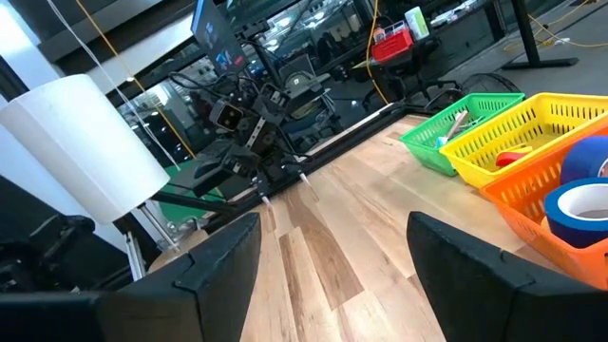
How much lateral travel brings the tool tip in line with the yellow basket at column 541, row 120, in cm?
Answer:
29.5 right
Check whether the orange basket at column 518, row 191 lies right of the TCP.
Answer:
yes
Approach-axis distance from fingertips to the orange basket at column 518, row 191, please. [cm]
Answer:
17.5
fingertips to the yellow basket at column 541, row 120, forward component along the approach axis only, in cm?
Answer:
30.7
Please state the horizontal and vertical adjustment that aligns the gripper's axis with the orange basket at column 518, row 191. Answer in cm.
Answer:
19.1 right; 6.7 down
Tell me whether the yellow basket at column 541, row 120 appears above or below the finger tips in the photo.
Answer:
above
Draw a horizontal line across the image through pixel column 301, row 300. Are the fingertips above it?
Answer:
yes
